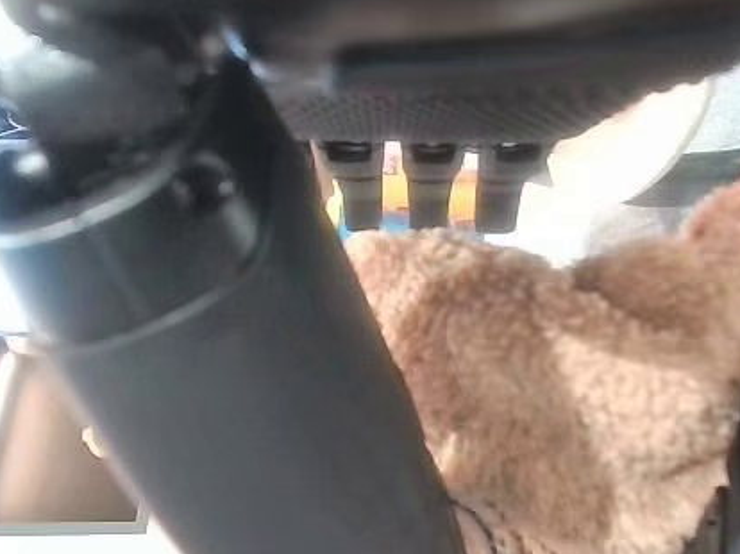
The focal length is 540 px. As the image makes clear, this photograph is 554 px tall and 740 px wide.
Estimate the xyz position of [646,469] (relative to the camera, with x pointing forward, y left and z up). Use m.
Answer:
(0.076, -0.039, -0.027)

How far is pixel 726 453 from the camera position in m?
0.075

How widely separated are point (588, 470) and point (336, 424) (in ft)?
0.135

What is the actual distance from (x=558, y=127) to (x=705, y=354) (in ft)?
0.120

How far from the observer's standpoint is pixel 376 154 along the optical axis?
113mm

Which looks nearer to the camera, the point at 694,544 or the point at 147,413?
the point at 147,413

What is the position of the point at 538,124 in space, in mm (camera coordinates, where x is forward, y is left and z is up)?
(72, -23, 21)

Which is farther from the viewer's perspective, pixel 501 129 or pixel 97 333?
pixel 501 129

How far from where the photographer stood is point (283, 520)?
0.063 meters

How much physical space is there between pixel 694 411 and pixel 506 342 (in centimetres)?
2.6

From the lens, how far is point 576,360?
7.5cm

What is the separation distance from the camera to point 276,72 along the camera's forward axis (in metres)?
0.058

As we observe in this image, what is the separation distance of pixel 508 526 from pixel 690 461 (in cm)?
3.0

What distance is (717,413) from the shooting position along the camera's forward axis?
0.235 feet

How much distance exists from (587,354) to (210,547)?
54 millimetres

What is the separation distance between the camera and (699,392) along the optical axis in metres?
0.072

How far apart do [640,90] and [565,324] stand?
32mm

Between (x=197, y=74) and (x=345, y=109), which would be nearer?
(x=197, y=74)

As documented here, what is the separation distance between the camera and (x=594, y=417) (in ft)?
0.248

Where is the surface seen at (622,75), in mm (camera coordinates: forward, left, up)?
(57, -27, 22)

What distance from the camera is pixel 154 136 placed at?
4.8 centimetres
